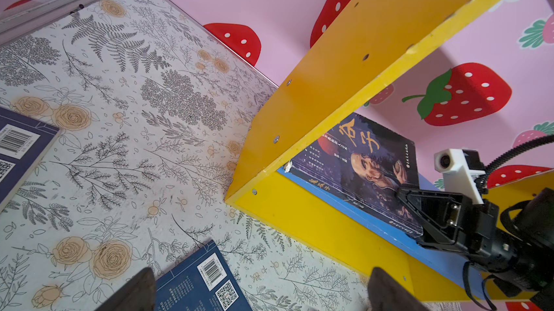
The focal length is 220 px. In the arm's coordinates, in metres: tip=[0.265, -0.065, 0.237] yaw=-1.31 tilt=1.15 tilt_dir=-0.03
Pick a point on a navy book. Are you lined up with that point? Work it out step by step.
Navy book: at (204, 309)
Where the gripper would land if it went straight down: (153, 304)
Gap right in the image ≈ 0.057 m
Gap up in the image ≈ -0.005 m
Image right, in the arm's axes = (cos(yaw), sin(yaw)) = (cos(-1.31), sin(-1.31)) = (0.258, -0.966)
Image up, in the arm's axes = (-sin(yaw), cos(yaw)) = (0.966, 0.258)
Move = gap right * image right + gap up * image up = 0.057 * (0.258, -0.966) + (-0.005) * (0.966, 0.258) = (0.010, -0.056) m
Target = tip + move = (0.265, -0.065) + (0.010, -0.056) = (0.275, -0.121) m
Distance to move = sqrt(0.010^2 + (-0.056)^2) = 0.057 m
Lined up (within 0.02 m)? 0.057 >= 0.02, so no
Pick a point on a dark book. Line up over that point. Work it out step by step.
Dark book: at (6, 141)
Where the gripper would land if it went straight down: (153, 304)
Gap right in the image ≈ -0.188 m
Gap up in the image ≈ 0.137 m
Image right, in the arm's axes = (cos(yaw), sin(yaw)) = (cos(-1.31), sin(-1.31)) = (0.258, -0.966)
Image up, in the arm's axes = (-sin(yaw), cos(yaw)) = (0.966, 0.258)
Move = gap right * image right + gap up * image up = -0.188 * (0.258, -0.966) + 0.137 * (0.966, 0.258) = (0.084, 0.217) m
Target = tip + move = (0.265, -0.065) + (0.084, 0.217) = (0.349, 0.152) m
Distance to move = sqrt(0.084^2 + 0.217^2) = 0.233 m
Already lined up (within 0.02 m)? 0.233 >= 0.02, so no
